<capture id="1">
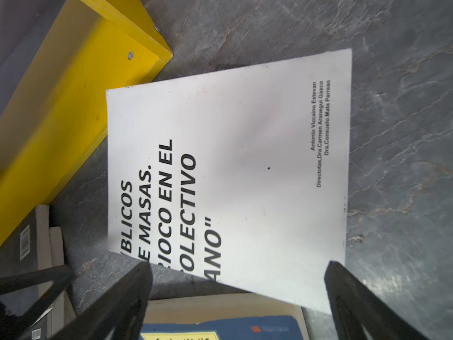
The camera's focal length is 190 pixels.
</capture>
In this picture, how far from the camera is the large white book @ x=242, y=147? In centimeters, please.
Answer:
The large white book @ x=242, y=147 sits 14.0 cm from the camera.
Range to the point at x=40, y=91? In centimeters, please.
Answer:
Looking through the camera, the point at x=40, y=91 is about 32.0 cm away.
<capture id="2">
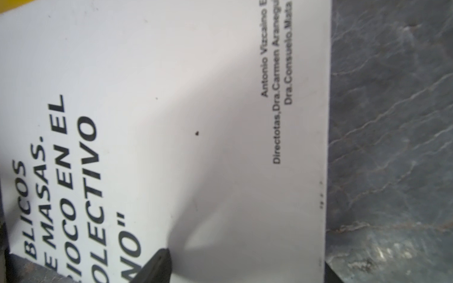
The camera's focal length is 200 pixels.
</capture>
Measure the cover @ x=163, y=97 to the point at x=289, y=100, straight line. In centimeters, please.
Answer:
The cover @ x=163, y=97 and the point at x=289, y=100 sit about 5.2 cm from each other.
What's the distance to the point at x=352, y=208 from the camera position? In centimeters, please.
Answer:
In camera coordinates, the point at x=352, y=208 has a depth of 9.8 cm.
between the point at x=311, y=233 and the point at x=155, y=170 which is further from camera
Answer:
From the camera's viewpoint, the farther of the point at x=311, y=233 and the point at x=155, y=170 is the point at x=155, y=170.
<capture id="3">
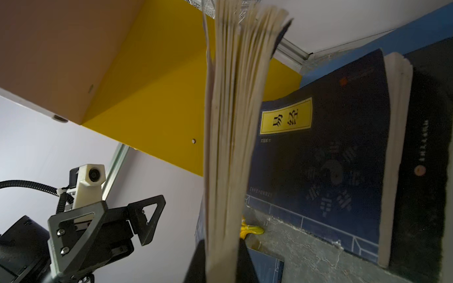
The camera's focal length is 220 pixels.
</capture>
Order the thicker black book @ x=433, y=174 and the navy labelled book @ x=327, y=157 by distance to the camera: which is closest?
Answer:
When the thicker black book @ x=433, y=174 and the navy labelled book @ x=327, y=157 are compared by distance to the camera, the closer is the thicker black book.
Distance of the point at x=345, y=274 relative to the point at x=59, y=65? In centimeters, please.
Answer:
Taking depth into account, the point at x=59, y=65 and the point at x=345, y=274 are 41.4 cm apart.
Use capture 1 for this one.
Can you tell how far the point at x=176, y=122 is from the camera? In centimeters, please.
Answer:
The distance between the camera and the point at x=176, y=122 comes out to 16.5 cm.
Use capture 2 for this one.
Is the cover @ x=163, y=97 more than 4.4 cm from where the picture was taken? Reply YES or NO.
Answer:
YES
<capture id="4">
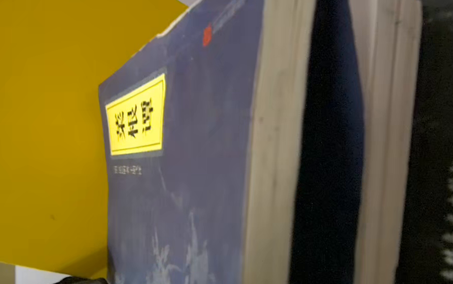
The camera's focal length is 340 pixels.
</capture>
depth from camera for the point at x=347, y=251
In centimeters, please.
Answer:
Seen from the camera, the point at x=347, y=251 lies at a depth of 8.1 cm.
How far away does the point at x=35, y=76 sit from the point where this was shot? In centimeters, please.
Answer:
In this image, the depth of the point at x=35, y=76 is roughly 21.3 cm.
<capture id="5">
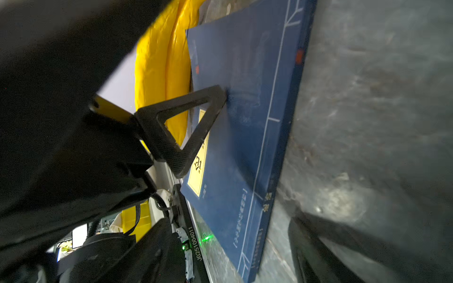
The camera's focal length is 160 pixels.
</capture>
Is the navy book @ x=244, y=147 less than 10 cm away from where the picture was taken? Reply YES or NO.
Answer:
NO
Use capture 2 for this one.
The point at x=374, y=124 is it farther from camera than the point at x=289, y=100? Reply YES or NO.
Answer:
YES
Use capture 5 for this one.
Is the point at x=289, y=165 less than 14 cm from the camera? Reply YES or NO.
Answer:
YES
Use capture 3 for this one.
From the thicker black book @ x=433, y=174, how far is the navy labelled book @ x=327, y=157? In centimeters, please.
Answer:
The navy labelled book @ x=327, y=157 lies at a distance from the thicker black book @ x=433, y=174 of about 6.5 cm.
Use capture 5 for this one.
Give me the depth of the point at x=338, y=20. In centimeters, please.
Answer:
The distance between the camera and the point at x=338, y=20 comes out to 7.6 cm.
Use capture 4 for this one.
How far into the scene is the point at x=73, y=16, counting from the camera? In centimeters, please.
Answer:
The range from the camera to the point at x=73, y=16 is 22.7 cm.
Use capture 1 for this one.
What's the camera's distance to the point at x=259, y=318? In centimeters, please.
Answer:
The point at x=259, y=318 appears at a camera distance of 15.5 cm.
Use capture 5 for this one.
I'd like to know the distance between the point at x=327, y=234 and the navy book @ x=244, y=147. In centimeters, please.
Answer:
The 3D distance between the point at x=327, y=234 and the navy book @ x=244, y=147 comes to 6.8 cm.
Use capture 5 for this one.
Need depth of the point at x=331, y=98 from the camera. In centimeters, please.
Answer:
Relative to the camera, the point at x=331, y=98 sits at a depth of 7.9 cm.
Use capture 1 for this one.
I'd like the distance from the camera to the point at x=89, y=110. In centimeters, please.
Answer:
In camera coordinates, the point at x=89, y=110 has a depth of 26.8 cm.
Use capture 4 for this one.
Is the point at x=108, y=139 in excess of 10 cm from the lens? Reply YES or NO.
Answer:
YES
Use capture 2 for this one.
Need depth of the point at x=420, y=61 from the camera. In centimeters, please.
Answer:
The point at x=420, y=61 has a depth from the camera of 8.4 cm.
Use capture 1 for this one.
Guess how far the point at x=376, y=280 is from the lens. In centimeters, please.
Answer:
The depth of the point at x=376, y=280 is 14.2 cm.
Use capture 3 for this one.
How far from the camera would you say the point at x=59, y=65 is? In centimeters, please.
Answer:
Looking through the camera, the point at x=59, y=65 is about 14.4 cm away.
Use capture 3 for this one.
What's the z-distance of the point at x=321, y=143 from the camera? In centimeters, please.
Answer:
In camera coordinates, the point at x=321, y=143 has a depth of 19.9 cm.
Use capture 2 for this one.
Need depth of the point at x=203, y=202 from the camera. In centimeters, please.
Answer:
The camera is separated from the point at x=203, y=202 by 8.3 cm.
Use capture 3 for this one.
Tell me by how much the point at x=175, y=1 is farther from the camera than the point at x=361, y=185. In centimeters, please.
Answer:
Along the optical axis, the point at x=175, y=1 lies beyond the point at x=361, y=185 by 13.2 cm.
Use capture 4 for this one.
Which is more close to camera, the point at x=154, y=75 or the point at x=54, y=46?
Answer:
Between the point at x=154, y=75 and the point at x=54, y=46, the one closer to the camera is the point at x=154, y=75.
